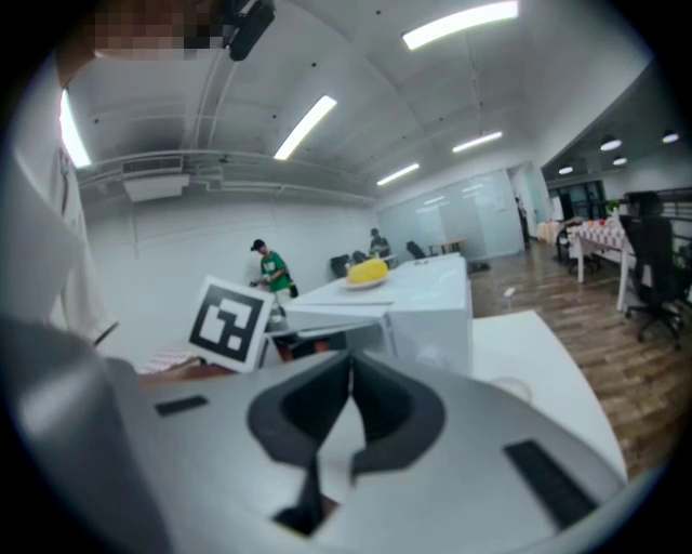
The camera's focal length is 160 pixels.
(1) What's the camera's distance to the spot at pixel 229,319?
Solution: 11cm
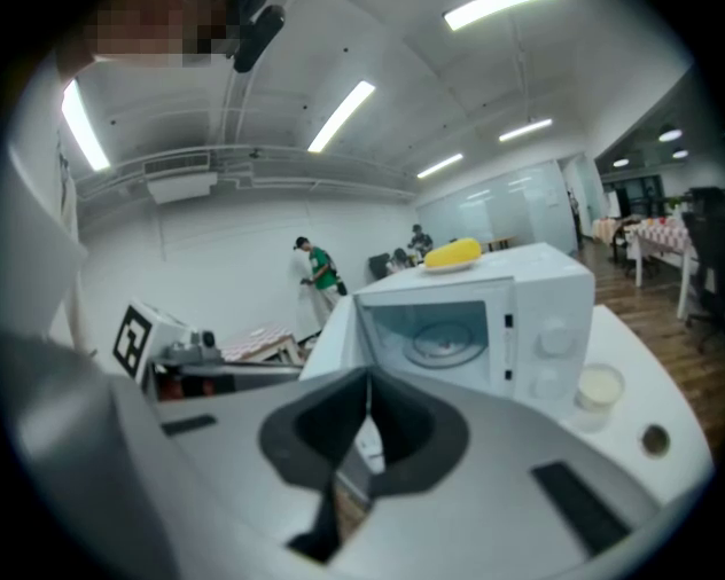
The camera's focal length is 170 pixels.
(2) What's the camera's distance to the spot at pixel 255,323?
Solution: 252cm
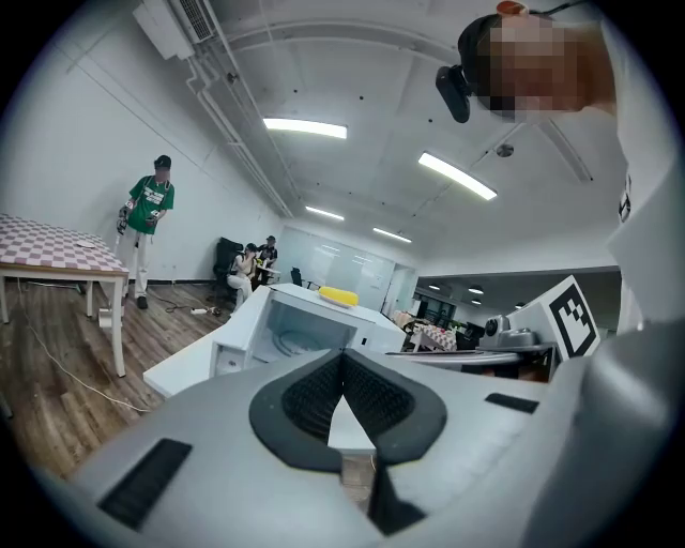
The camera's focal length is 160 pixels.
(3) What's the camera's distance to the spot at pixel 426,194?
Solution: 349cm
